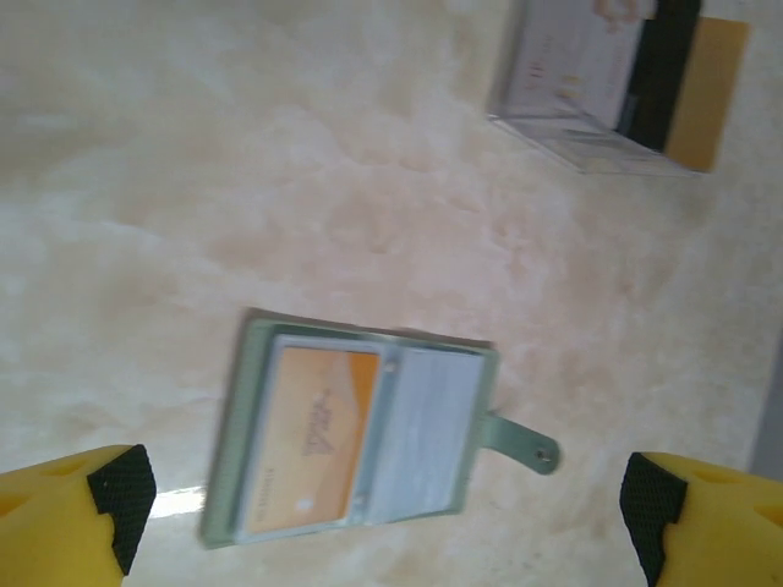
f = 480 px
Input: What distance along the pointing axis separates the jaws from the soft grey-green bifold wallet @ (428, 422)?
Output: around 14 cm
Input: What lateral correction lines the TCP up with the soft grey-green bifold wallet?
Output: right 2 cm
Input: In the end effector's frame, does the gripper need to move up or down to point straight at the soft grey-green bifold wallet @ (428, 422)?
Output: down
